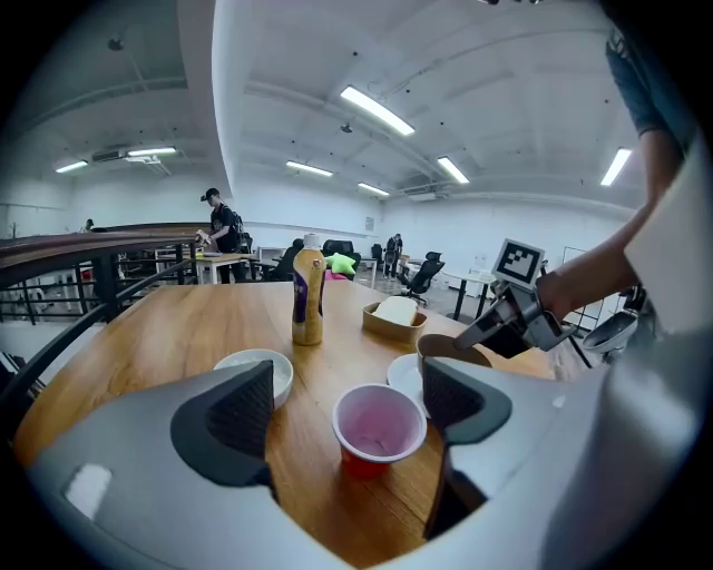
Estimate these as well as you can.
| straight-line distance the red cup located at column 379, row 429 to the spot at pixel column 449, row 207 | 604 cm |
